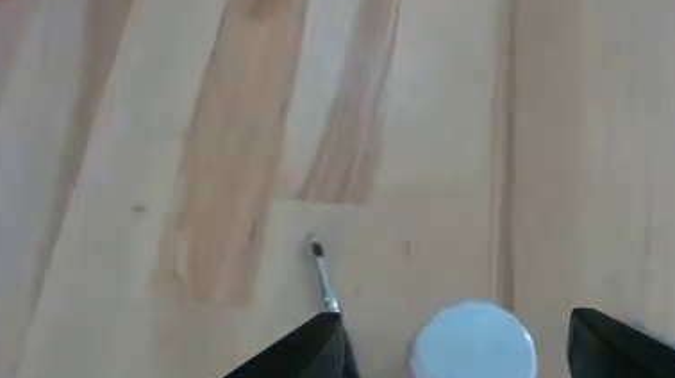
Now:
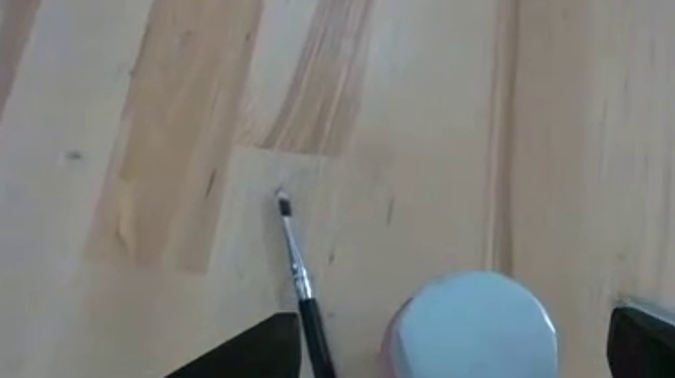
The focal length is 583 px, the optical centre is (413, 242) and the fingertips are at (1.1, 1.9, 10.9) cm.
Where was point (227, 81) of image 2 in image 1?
[266, 143]
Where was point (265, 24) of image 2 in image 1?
[297, 94]
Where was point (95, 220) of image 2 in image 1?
[156, 263]
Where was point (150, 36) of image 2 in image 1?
[202, 102]
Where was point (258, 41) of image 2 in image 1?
[291, 109]
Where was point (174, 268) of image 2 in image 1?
[223, 303]
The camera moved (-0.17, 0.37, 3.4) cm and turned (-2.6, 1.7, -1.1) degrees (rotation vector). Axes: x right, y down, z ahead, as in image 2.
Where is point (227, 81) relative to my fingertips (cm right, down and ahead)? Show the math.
Same point in image 1: (266, 143)
Lens distortion: small
Corrected for the turn = (266, 143) rotated by (2.6, -1.7, 1.1) degrees = (248, 112)
Disparity in y = 112 - 81 = 31 px
Pixels from centre = 112 - 242 = -130 px
Depth = (focal length · move down - pixels from centre · move ahead) / disparity = (583 · 0.37 - (-130) · 3.4) / 31 = (215.71 - (-442)) / 31 = 657.71 / 31 = 21.2 cm
Right of the camera = (x - centre x) · depth / focal length = (227 - 413) · 21.2 / 583 = -6.8 cm
Down from the camera = (y - centre y) · depth / focal length = (81 - 242) · 21.2 / 583 = -5.9 cm
From the fingertips = (right, down, depth) - fingertips = (-6.8, -5.9, 21.2) - (1.1, 1.9, 10.9) = (-7.9, -7.8, 10.3) cm
Between the fingers? no
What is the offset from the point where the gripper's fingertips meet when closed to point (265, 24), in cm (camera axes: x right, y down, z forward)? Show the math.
Same point in image 1: (297, 94)
Lens distortion: small
Corrected for the turn = (297, 94) rotated by (2.6, -1.7, 1.1) degrees = (280, 62)
Disparity in y = 62 - 24 = 38 px
Pixels from centre = 62 - 242 = -180 px
Depth = (focal length · move down - pixels from centre · move ahead) / disparity = (583 · 0.37 - (-180) · 3.4) / 38 = (215.71 - (-612)) / 38 = 827.71 / 38 = 21.8 cm
Right of the camera ≈ -5.6 cm
Down from the camera ≈ -8.3 cm
From the fingertips = (right, down, depth) - fingertips = (-5.6, -8.3, 21.8) - (1.1, 1.9, 10.9) = (-6.7, -10.2, 10.9) cm
Between the fingers? no
